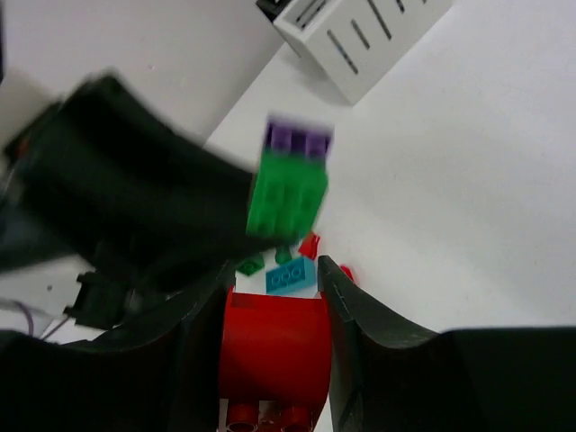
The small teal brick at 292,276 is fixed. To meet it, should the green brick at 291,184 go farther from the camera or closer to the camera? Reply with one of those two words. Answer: Farther.
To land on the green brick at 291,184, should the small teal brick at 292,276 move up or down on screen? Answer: Up.
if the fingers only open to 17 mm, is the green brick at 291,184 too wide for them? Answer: Yes.
